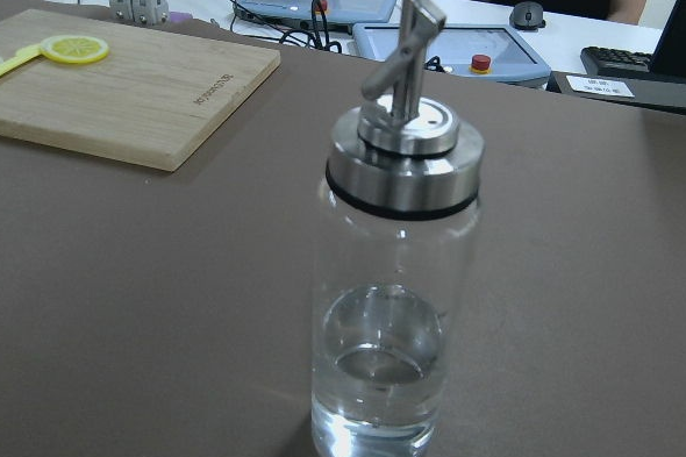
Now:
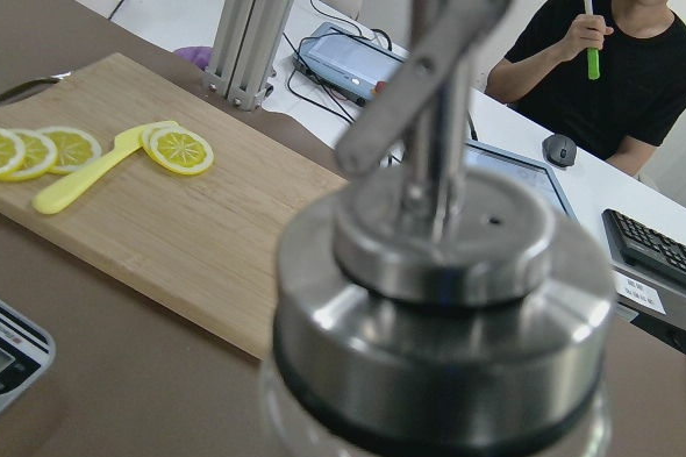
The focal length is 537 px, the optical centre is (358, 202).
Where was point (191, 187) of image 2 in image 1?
[86, 70]
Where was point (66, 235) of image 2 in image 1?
out of view
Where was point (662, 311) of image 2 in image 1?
[628, 94]
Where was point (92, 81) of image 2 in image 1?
[3, 27]
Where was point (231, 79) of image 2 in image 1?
[131, 1]
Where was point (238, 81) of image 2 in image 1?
[137, 1]
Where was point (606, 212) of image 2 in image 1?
[584, 50]
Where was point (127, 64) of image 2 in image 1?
[37, 13]
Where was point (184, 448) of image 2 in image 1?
[65, 224]
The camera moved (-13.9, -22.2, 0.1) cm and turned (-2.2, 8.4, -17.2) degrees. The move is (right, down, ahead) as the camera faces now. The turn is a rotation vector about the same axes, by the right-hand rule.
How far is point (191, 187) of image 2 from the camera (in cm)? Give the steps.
Same point in image 1: (86, 70)
Lens distortion: small
Corrected for the turn = (86, 70) rotated by (2.2, -8.4, 17.2) degrees = (37, -59)
Parallax in y = -59 - 187 = -246 px
Pixels from centre = -59 - 202 = -261 px
Depth = (focal length · move down - pixels from centre · move ahead) / parallax = (537 · (-22.2) - (-261) · 0.1) / (-246) = (-11921.4 - (-26.1)) / (-246) = -11895.3 / (-246) = 48.4 cm
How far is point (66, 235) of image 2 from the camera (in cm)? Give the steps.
Same point in image 1: out of view, so can't triangulate
Estimated depth ≈ 39.8 cm
